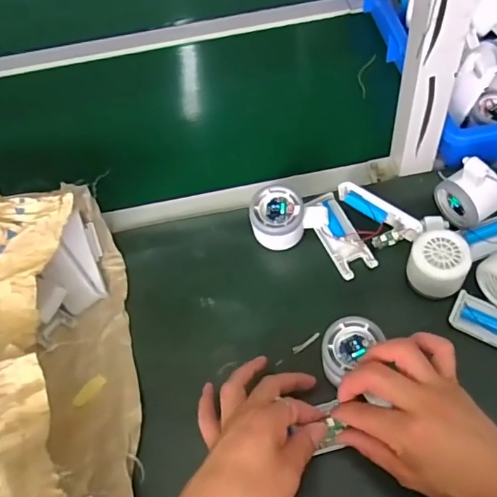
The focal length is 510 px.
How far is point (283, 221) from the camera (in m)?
0.531
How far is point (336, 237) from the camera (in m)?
0.547
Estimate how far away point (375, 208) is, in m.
0.548
